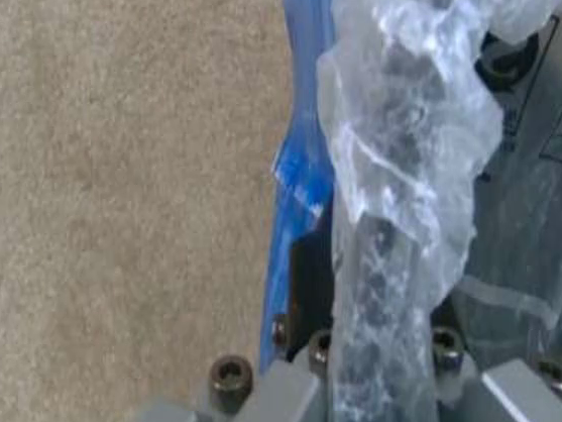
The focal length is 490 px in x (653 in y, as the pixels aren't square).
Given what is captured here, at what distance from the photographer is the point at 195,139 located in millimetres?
356

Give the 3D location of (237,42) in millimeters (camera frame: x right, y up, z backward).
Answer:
(-30, 89, -354)

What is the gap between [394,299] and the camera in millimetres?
88

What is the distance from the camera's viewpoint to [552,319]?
0.28 meters

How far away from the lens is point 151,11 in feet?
1.18

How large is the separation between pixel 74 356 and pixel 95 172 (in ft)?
0.34

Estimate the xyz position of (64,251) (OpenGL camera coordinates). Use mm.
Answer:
(-157, -23, -366)

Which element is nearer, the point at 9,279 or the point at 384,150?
the point at 384,150

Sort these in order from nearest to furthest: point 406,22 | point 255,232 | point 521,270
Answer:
point 406,22
point 521,270
point 255,232

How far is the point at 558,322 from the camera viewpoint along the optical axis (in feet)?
0.91

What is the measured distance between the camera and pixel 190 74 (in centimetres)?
35.7

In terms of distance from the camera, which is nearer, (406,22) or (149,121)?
(406,22)

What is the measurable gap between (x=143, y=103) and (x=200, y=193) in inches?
2.50

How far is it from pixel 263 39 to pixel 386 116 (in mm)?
280

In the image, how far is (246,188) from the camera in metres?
0.35

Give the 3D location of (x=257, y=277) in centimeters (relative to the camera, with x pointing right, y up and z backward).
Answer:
(-1.6, -3.5, -35.2)

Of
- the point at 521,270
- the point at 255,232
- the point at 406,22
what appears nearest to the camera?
the point at 406,22

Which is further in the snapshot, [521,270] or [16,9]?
[16,9]

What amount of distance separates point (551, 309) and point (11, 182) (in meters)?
0.37

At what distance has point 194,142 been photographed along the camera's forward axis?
35.6 centimetres

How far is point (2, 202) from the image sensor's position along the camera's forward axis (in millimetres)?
371

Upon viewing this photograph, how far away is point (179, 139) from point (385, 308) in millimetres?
289

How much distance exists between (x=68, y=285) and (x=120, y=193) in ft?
0.21
